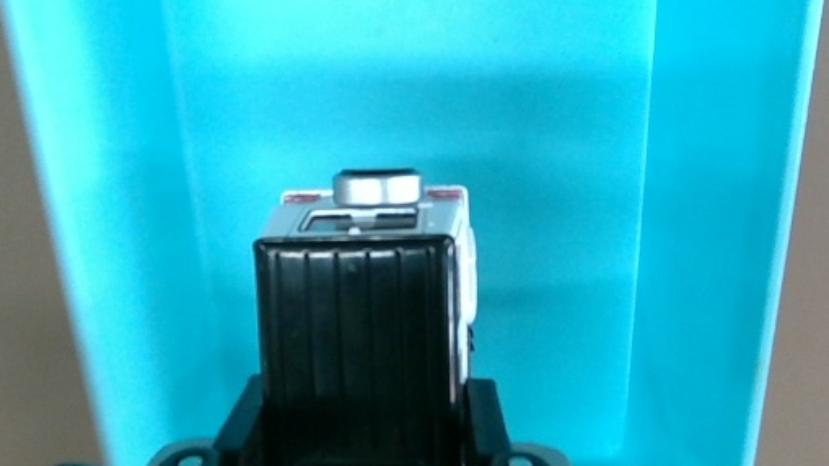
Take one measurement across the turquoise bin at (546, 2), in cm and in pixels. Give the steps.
True size ≈ 24.4 cm
Edges: (36, 162), (798, 162)
Size in the image = 798 - 36 = 762 px
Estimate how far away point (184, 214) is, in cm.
28.8
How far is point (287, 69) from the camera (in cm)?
28.4
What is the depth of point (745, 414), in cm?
24.0
